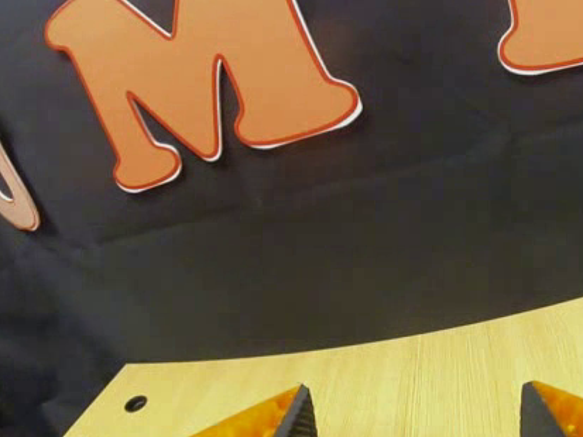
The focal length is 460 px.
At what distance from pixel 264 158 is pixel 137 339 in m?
0.57

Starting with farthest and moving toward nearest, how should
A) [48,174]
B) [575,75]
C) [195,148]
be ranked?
1. [48,174]
2. [195,148]
3. [575,75]

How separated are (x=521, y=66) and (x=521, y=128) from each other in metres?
0.09

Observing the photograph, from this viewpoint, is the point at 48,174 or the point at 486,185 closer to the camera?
the point at 486,185

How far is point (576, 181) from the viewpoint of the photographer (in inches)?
19.22

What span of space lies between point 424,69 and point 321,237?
291 millimetres

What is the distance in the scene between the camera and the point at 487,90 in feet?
1.48

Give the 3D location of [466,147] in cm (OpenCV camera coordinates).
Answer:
(20.4, -9.6, 49.8)

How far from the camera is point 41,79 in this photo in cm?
59.0

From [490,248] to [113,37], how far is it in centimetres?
60.2

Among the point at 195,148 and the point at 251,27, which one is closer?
the point at 251,27

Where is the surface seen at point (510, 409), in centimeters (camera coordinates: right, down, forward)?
(25.6, 27.8, 47.1)

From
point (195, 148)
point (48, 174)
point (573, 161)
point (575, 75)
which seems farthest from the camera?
point (48, 174)

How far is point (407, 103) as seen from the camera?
0.48m

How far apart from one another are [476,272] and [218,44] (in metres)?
0.49

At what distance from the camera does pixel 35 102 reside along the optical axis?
0.62 metres

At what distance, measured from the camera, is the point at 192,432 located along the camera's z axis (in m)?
0.68

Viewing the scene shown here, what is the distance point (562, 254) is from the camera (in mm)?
556

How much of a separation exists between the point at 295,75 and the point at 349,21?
9.1 centimetres

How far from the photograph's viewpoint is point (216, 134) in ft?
1.83

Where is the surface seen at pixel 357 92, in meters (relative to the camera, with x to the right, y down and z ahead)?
(0.071, -0.161, 0.488)

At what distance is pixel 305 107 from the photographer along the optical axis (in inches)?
20.03
